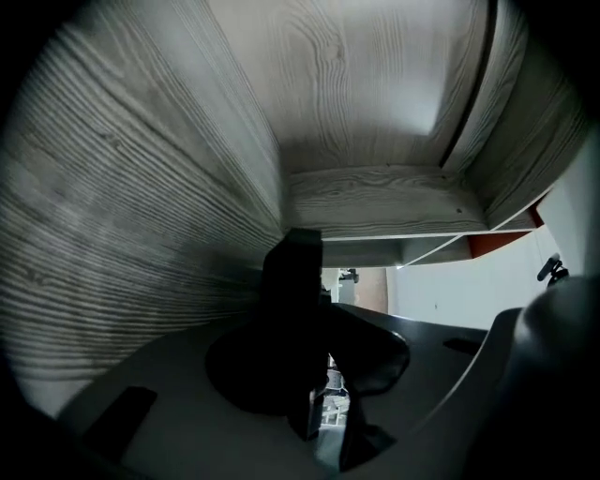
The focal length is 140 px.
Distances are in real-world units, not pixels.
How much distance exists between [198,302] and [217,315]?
2.3 cm

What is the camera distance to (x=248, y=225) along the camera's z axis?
12.2cm

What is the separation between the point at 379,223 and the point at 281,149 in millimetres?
176

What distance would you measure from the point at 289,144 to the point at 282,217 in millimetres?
108

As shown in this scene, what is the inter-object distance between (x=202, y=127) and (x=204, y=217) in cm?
6.0

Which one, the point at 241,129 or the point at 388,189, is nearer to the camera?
the point at 241,129

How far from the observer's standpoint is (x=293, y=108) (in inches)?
5.30

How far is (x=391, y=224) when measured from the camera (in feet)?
0.542

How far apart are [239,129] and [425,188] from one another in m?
0.251

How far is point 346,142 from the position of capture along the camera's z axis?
0.573 ft

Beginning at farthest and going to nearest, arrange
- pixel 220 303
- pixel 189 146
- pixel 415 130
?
pixel 415 130, pixel 220 303, pixel 189 146

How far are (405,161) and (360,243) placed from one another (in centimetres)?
26.2

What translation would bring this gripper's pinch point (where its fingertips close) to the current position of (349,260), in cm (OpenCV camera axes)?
(13.0, 1.1, 28.9)

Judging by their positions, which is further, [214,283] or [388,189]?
[388,189]

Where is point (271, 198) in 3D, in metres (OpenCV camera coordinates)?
(-0.036, -0.048, 0.164)

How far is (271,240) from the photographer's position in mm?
162

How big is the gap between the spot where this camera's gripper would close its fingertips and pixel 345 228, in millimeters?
109

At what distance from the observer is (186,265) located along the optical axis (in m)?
0.064

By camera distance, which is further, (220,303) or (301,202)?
(301,202)

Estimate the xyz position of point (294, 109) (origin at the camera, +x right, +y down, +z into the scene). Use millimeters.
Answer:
(-8, -156, 136)

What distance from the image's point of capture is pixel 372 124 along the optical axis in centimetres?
14.3

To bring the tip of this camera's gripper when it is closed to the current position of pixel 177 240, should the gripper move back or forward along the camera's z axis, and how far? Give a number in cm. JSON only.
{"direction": "back", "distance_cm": 5.0}

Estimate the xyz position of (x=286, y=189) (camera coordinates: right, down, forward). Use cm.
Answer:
(-2.4, -7.5, 21.2)

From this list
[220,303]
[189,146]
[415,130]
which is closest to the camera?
[189,146]

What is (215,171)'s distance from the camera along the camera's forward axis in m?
0.082

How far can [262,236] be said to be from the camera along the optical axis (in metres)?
0.146

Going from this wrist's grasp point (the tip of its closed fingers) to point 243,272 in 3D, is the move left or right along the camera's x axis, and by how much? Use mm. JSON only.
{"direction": "left", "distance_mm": 58}
